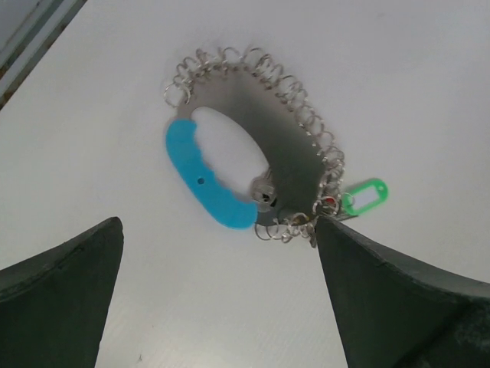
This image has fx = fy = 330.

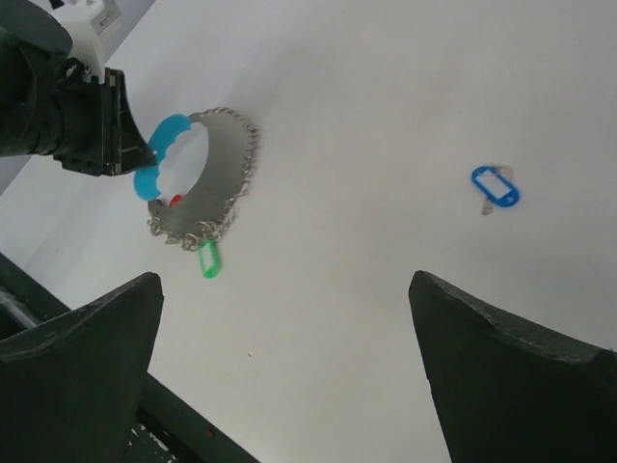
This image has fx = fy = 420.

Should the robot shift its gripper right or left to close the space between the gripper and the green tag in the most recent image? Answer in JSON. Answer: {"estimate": "left"}
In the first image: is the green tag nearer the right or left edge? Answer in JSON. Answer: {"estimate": "right"}
